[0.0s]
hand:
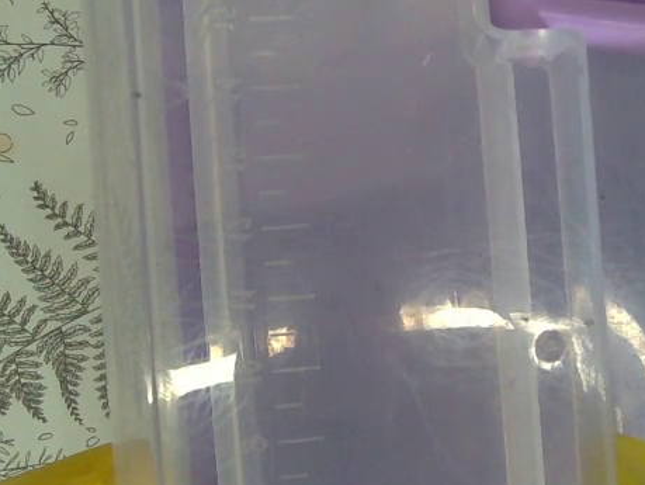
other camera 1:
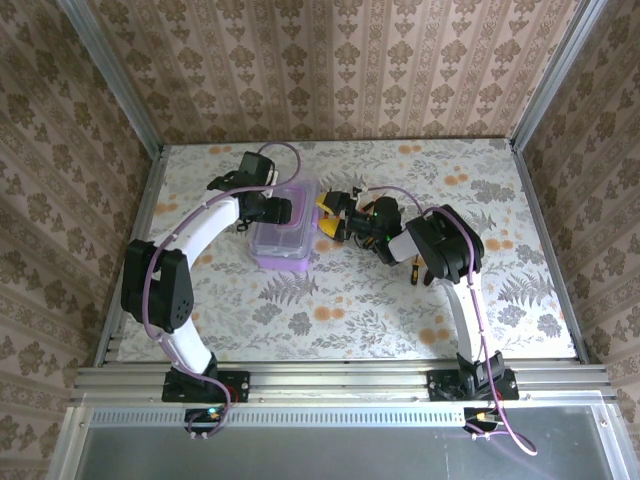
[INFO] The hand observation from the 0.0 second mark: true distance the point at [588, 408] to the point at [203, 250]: 0.15 m
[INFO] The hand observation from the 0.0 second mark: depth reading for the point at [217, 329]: 0.19 m
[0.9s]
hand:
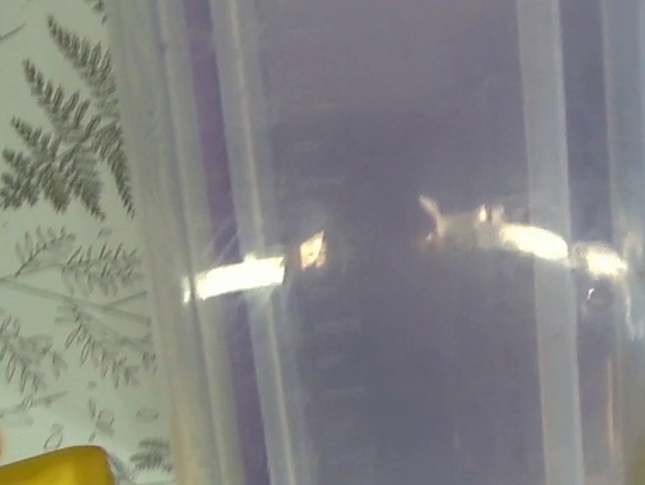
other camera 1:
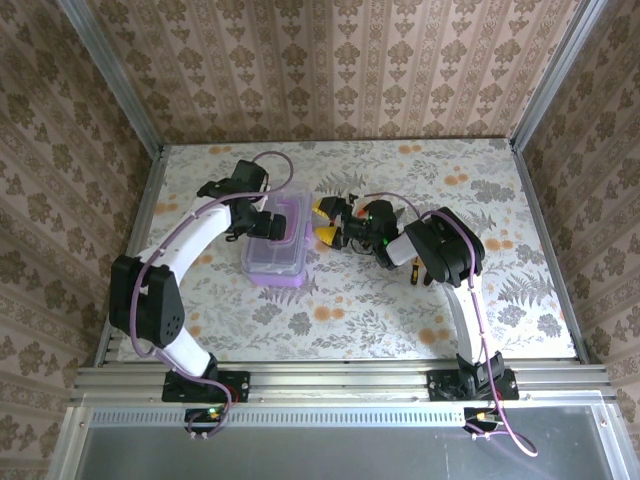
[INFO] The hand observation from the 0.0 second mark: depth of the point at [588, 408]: 0.19 m
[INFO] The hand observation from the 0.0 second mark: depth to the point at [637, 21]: 0.20 m
